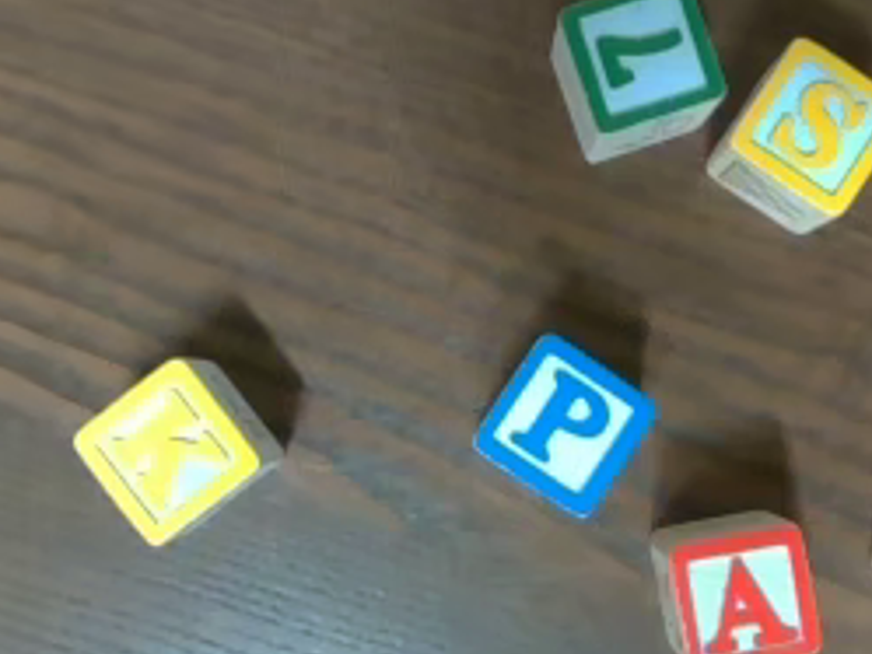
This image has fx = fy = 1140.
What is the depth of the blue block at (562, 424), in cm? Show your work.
Actual size ≈ 3.0 cm
Edges: (509, 389), (626, 466)
Apparent size = √((626 - 509)² + (466 - 389)²) = 140 px
Depth = focal length × actual size / apparent size = 1140 × 3.0 / 140 = 24.4 cm
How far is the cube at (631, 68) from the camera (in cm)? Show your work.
Actual size ≈ 3.3 cm
Edges: (565, 91), (708, 43)
Apparent size = √((708 - 565)² + (91 - 43)²) = 151 px
Depth = focal length × actual size / apparent size = 1140 × 3.3 / 151 = 24.9 cm
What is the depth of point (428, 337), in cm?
27.6
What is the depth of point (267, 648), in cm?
27.4
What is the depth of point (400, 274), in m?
0.276
